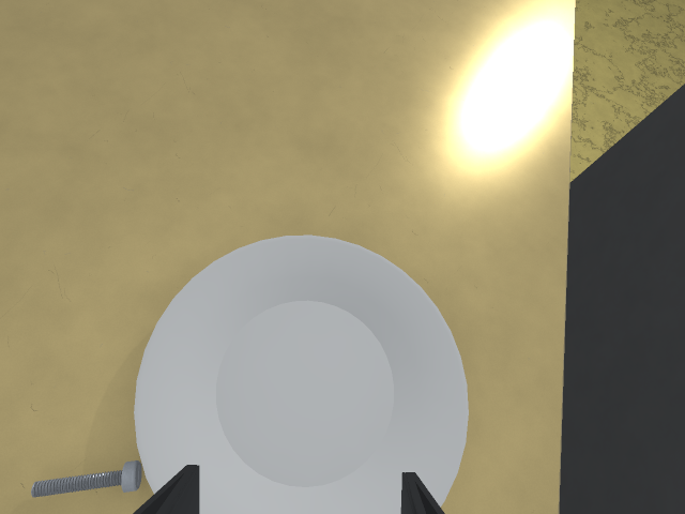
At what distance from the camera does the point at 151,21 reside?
1.248ft

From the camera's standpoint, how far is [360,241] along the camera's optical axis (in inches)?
12.65

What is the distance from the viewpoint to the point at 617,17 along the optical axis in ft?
6.44

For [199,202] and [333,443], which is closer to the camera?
[333,443]

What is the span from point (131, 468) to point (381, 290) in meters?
0.18

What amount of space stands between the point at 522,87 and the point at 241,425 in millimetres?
405

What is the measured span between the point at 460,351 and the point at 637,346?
0.56 m

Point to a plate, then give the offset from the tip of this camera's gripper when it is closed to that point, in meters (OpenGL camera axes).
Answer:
(302,383), offset (-0.013, -0.007, -0.138)

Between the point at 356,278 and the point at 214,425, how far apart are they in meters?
0.13

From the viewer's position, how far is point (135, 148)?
322 millimetres

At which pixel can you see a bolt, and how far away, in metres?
(92,481), 0.220 metres

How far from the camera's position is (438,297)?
1.026ft

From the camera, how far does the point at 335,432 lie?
0.26 metres

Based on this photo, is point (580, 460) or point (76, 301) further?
point (580, 460)

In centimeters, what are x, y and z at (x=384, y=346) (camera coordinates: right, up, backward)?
(2.9, -6.1, -28.5)

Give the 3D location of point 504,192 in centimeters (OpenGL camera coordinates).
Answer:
(14.0, 5.6, -36.5)

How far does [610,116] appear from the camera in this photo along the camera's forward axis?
167.1 cm

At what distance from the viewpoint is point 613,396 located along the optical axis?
707mm
